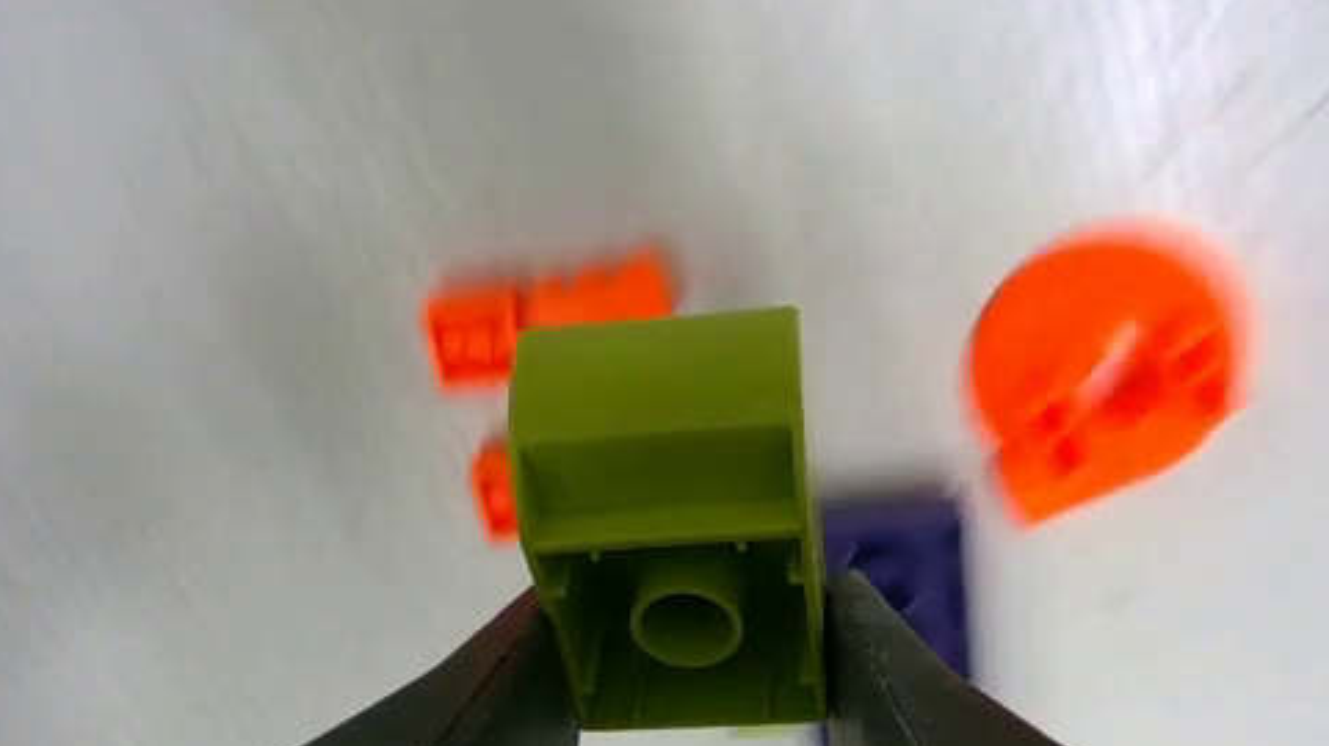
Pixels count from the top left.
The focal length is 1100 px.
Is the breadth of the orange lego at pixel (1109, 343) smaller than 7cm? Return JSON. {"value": true}
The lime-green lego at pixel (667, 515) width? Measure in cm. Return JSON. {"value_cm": 3.1}
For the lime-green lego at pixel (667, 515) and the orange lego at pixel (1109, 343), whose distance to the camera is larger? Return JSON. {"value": "orange lego"}
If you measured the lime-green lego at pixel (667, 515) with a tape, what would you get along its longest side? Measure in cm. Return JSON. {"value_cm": 4.9}
